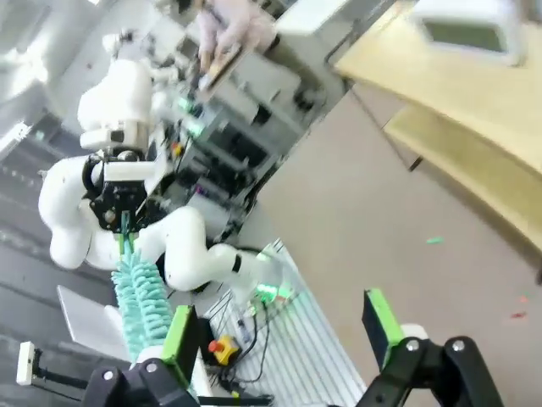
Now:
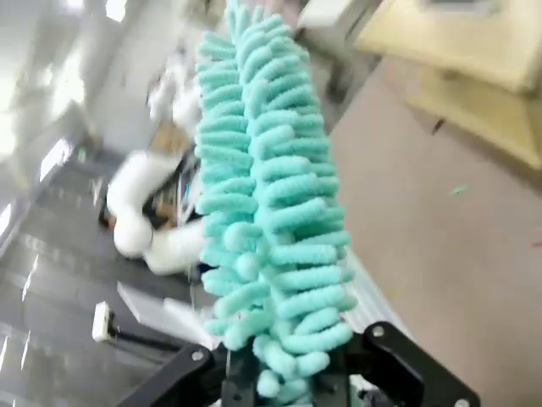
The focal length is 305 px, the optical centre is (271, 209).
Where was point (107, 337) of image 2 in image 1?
[31, 380]
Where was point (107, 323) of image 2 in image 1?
[31, 365]
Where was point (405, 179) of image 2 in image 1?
[373, 218]
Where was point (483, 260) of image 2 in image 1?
[452, 324]
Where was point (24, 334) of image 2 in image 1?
out of view
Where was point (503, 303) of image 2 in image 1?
hidden
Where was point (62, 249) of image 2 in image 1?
[10, 236]
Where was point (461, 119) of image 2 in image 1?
[454, 170]
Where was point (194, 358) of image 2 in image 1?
on the gripper
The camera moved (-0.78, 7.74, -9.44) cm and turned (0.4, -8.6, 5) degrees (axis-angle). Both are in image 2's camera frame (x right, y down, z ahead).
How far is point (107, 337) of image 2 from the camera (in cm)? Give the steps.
In image 1: (31, 380)
Lens distortion: too large to triangulate
Depth ~ 46.3 cm
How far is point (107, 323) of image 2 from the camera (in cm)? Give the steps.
In image 1: (31, 365)
Lens distortion: too large to triangulate
Depth ~ 47.9 cm
